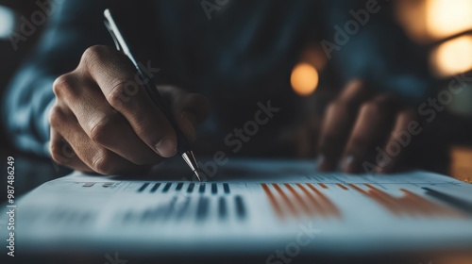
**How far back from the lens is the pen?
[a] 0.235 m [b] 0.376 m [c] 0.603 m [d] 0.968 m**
b

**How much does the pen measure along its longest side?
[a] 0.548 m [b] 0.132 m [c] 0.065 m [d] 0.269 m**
b

